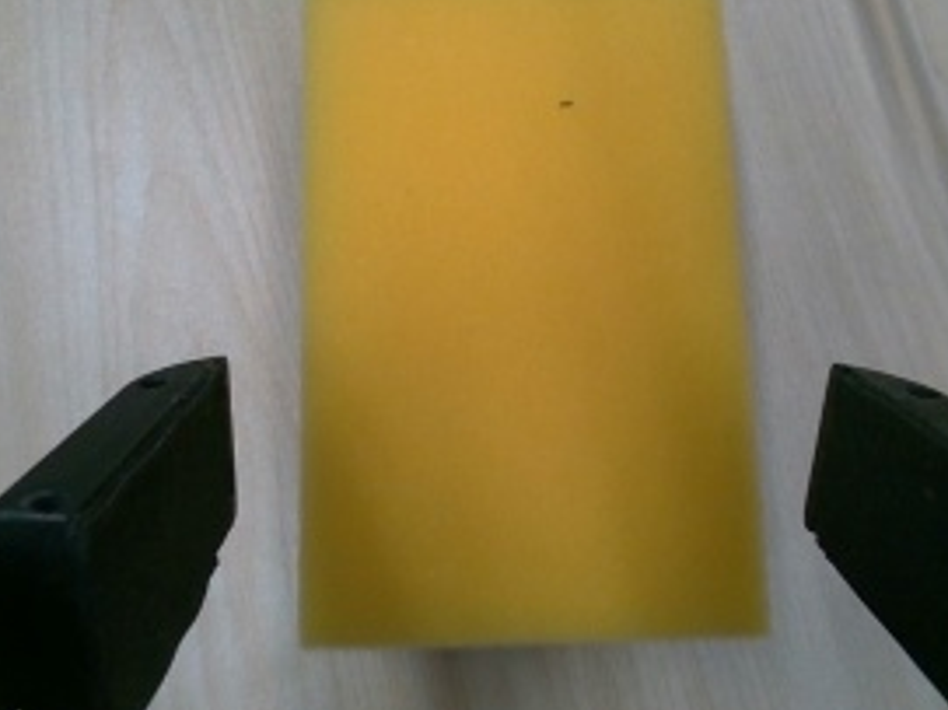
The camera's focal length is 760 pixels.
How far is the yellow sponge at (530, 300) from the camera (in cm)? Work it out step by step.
Physical size ~ 6.8 cm
Opposite edges: (305, 306), (739, 296)
Size in pixels = sqrt((739 - 305)**2 + (306 - 296)**2) = 434 px
Distance = focal length * physical size / size in pixels = 760 * 6.8 / 434 = 11.9 cm
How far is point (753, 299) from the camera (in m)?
0.153
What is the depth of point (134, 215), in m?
0.156
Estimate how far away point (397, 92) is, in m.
0.122
